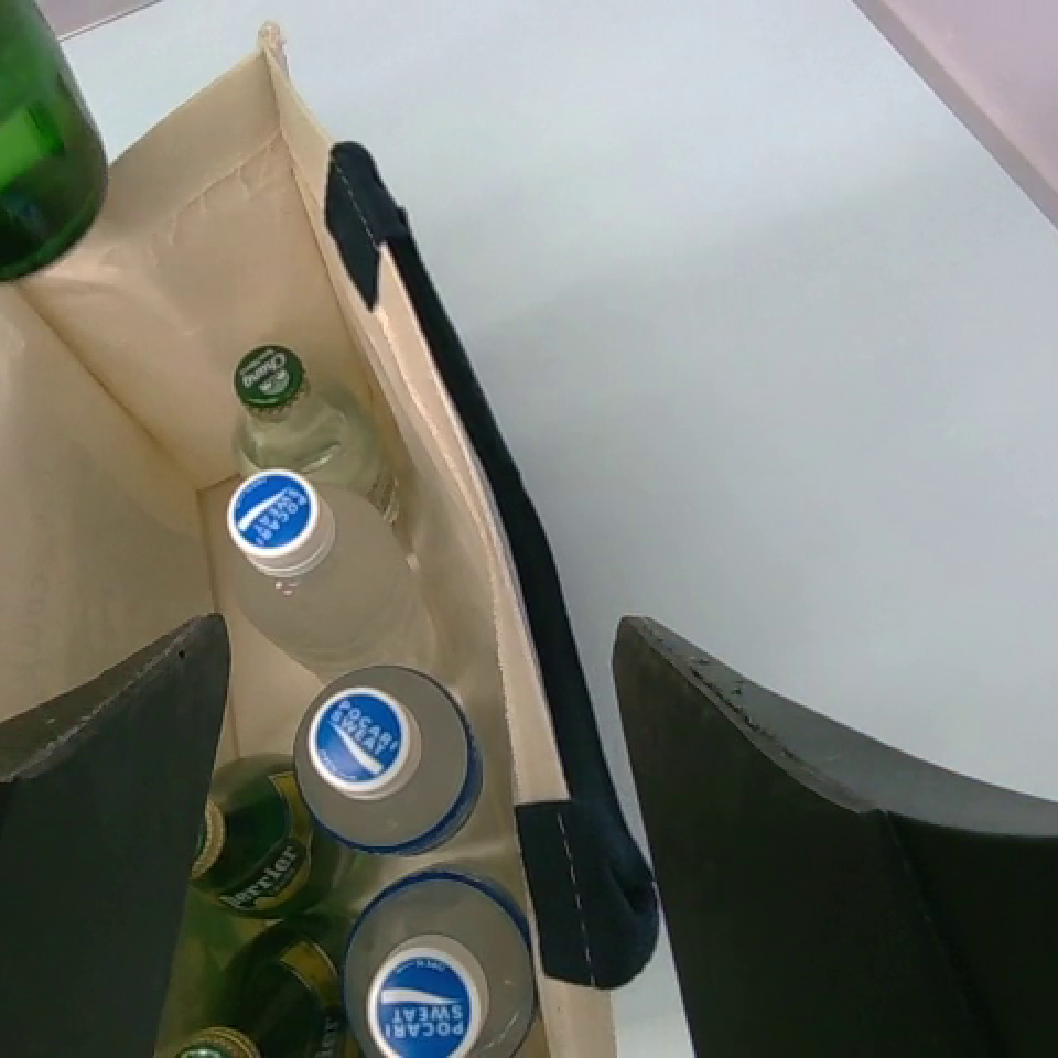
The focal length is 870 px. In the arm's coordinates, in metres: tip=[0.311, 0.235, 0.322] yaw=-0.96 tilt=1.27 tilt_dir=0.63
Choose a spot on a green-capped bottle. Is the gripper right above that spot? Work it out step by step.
Green-capped bottle: at (281, 997)
Where the gripper would land: (453, 746)
Gap right in the image ~ -0.063 m
Gap up in the image ~ -0.078 m
Image right, in the arm's axes = (cos(yaw), sin(yaw)) = (cos(-0.96), sin(-0.96)) = (0.574, -0.819)
Image up, in the arm's axes = (-sin(yaw), cos(yaw)) = (0.819, 0.574)
Move = gap right * image right + gap up * image up = -0.063 * (0.574, -0.819) + (-0.078) * (0.819, 0.574) = (-0.100, 0.007) m
Target = tip + move = (0.311, 0.235) + (-0.100, 0.007) = (0.211, 0.242) m
Length of the move = sqrt((-0.100)**2 + 0.007**2) = 0.100 m
Lined up (within 0.02 m)? 0.100 >= 0.02, so no
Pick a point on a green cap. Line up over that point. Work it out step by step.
Green cap: at (267, 373)
Where the gripper would land: (453, 746)
Gap right in the image ~ -0.068 m
Gap up in the image ~ 0.140 m
Image right, in the arm's axes = (cos(yaw), sin(yaw)) = (cos(-0.96), sin(-0.96)) = (0.574, -0.819)
Image up, in the arm's axes = (-sin(yaw), cos(yaw)) = (0.819, 0.574)
Move = gap right * image right + gap up * image up = -0.068 * (0.574, -0.819) + 0.140 * (0.819, 0.574) = (0.076, 0.136) m
Target = tip + move = (0.311, 0.235) + (0.076, 0.136) = (0.387, 0.371) m
Length of the move = sqrt(0.076**2 + 0.136**2) = 0.156 m
Lined up already (within 0.02 m)? 0.156 >= 0.02, so no
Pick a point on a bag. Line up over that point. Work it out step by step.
Bag: at (36, 474)
Where the gripper would land: (453, 746)
Gap right in the image ~ -0.148 m
Gap up in the image ~ 0.096 m
Image right, in the arm's axes = (cos(yaw), sin(yaw)) = (cos(-0.96), sin(-0.96)) = (0.574, -0.819)
Image up, in the arm's axes = (-sin(yaw), cos(yaw)) = (0.819, 0.574)
Move = gap right * image right + gap up * image up = -0.148 * (0.574, -0.819) + 0.096 * (0.819, 0.574) = (-0.006, 0.176) m
Target = tip + move = (0.311, 0.235) + (-0.006, 0.176) = (0.305, 0.411) m
Length of the move = sqrt((-0.006)**2 + 0.176**2) = 0.176 m
Lined up already (within 0.02 m)? 0.176 >= 0.02, so no
